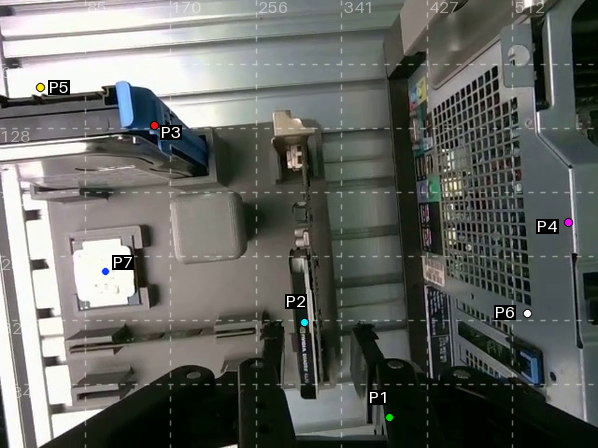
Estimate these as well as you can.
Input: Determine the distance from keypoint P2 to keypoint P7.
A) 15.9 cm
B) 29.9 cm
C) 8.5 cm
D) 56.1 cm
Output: A
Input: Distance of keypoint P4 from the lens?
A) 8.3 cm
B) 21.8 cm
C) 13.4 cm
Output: C
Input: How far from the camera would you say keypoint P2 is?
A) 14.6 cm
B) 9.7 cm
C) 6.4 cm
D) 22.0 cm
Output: D
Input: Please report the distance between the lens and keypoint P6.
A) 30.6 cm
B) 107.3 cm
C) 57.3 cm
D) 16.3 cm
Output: D
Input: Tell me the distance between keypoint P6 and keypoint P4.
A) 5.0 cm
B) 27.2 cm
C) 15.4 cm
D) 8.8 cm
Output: A
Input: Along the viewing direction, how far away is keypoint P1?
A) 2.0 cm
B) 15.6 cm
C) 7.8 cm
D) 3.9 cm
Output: C
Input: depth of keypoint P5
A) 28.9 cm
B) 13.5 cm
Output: A
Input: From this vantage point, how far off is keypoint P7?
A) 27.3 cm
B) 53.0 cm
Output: A
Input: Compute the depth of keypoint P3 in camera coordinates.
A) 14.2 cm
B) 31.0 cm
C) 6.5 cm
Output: A
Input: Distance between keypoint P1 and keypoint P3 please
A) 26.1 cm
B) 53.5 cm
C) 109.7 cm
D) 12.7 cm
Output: D
